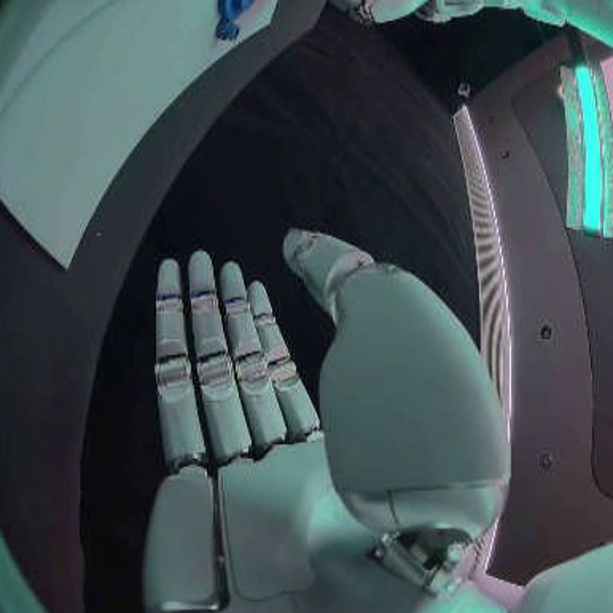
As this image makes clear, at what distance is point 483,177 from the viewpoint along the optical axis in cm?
142.5

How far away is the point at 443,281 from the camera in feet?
3.688

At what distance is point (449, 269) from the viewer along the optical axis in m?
1.179

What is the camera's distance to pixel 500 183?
126.0 centimetres

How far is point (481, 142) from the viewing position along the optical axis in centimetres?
144.3

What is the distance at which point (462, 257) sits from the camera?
1290 mm

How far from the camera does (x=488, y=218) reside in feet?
4.499

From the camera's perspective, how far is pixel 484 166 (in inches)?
55.74

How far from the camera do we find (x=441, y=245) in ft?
3.817
